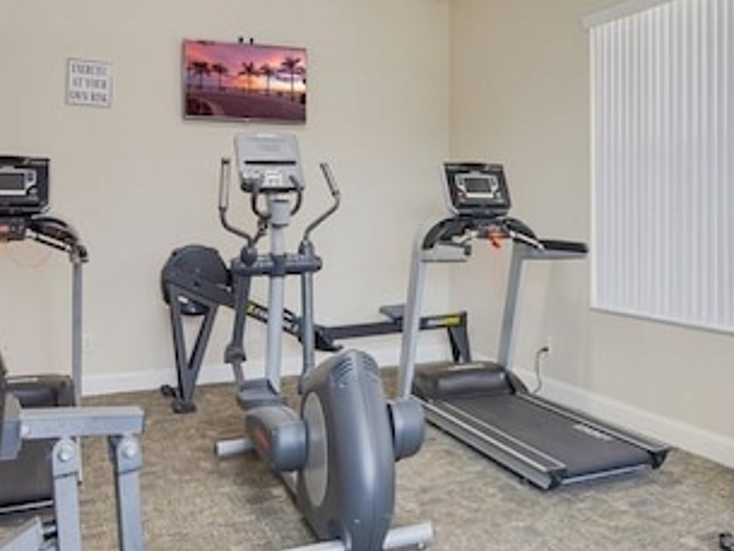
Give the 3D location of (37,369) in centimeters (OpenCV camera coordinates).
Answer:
(-203, 56, 568)

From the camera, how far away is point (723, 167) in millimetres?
3760

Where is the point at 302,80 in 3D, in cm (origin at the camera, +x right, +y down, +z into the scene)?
(-46, -143, 606)

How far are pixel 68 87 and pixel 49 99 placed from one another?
0.14m

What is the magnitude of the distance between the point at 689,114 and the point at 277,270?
7.51 feet

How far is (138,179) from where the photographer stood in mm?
5801

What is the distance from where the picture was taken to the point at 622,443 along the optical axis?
152 inches

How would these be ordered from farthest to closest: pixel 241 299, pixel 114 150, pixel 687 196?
pixel 114 150 → pixel 241 299 → pixel 687 196

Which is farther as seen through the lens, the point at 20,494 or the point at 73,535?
the point at 20,494

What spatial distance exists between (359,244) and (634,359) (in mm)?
2534

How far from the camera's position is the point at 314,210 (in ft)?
20.4

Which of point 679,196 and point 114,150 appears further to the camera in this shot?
point 114,150

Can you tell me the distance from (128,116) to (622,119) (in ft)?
10.7

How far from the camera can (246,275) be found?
15.3 feet

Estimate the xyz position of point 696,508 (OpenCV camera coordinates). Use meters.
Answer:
(1.34, 0.95, 3.31)

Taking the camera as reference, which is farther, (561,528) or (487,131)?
(487,131)

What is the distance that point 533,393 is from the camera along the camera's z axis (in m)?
5.12

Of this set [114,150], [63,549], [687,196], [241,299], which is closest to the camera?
[63,549]

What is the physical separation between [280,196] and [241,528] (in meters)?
1.82

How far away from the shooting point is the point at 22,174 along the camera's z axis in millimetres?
4527

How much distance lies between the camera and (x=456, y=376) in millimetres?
4844

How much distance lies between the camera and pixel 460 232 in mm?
4453

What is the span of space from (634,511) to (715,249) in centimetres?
133
